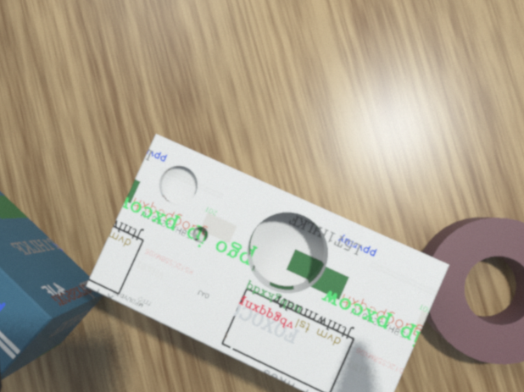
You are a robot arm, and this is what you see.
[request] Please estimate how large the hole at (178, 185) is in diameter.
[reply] 15 mm.
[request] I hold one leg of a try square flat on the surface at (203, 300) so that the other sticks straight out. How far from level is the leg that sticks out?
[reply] 90 degrees.
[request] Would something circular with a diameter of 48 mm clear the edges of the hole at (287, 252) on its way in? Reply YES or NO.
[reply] NO.
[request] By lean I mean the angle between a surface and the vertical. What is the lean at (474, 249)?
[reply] 90 degrees.
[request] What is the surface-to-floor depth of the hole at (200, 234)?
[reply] 7 mm.
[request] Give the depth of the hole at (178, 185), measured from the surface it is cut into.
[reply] 5 mm.
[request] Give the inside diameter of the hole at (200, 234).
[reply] 6 mm.
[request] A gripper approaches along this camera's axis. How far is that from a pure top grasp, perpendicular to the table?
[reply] 3 degrees.
